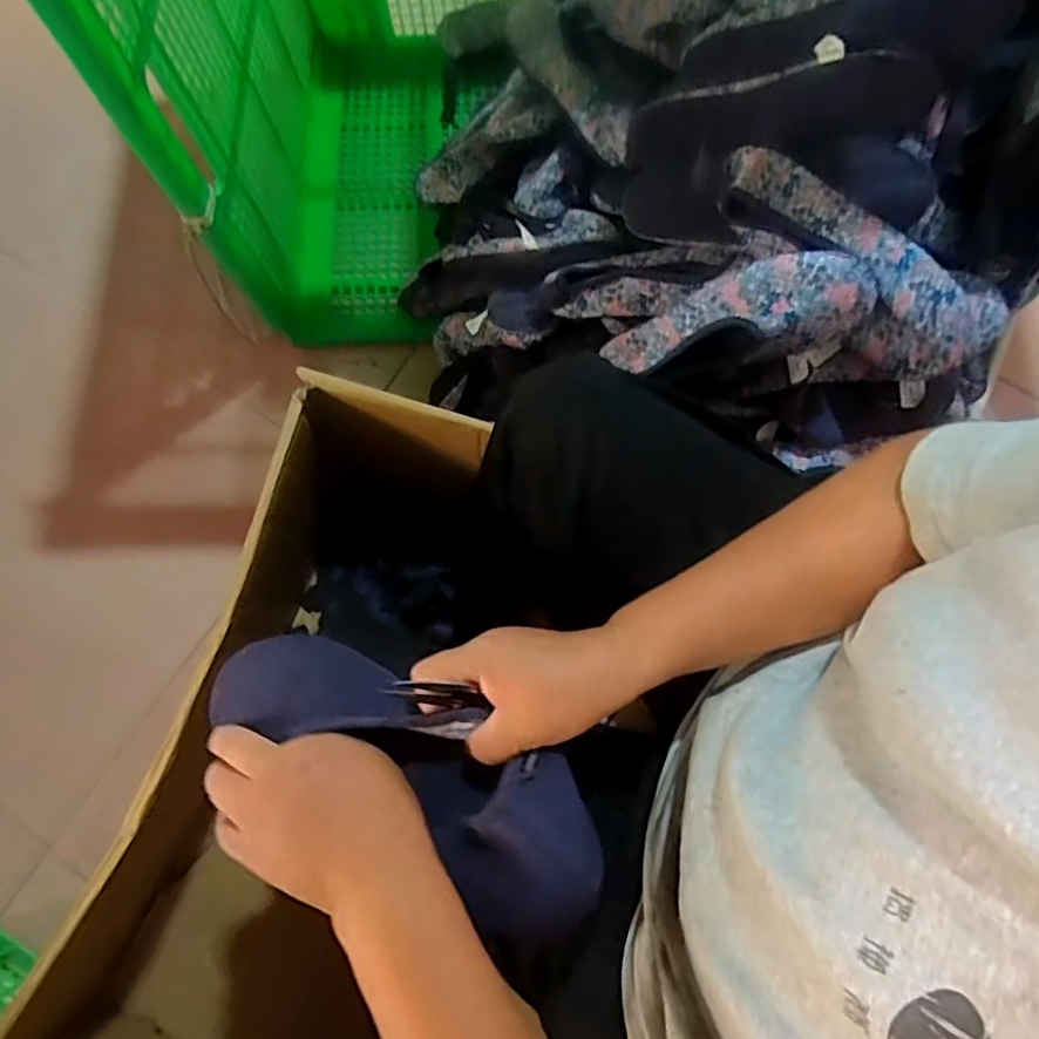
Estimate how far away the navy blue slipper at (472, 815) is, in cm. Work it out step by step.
Edges: (253, 642), (594, 908)
Actual span parallel to the image plane ≈ 25.4 cm
Apparent span = sqrt((594 - 253)^2 + (908 - 642)^2) = 432 px
Focal length ≈ 680 px
Depth = focal length * actual span / apparent span = 680 * 25.4 / 432 = 40.0 cm
